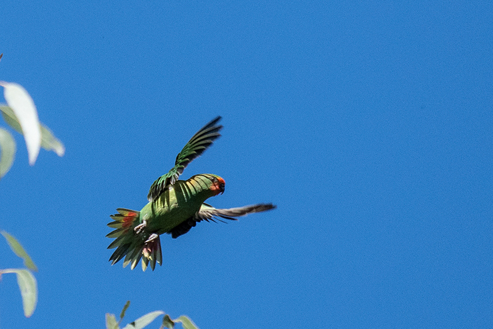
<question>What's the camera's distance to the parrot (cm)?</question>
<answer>90.3</answer>
